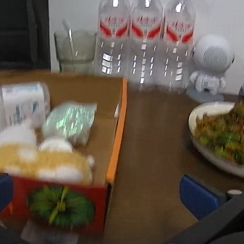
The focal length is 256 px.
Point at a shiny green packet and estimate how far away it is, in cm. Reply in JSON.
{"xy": [70, 122], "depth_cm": 30.8}
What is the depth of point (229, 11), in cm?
45.5
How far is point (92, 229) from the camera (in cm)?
21.0
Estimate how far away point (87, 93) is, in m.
0.40
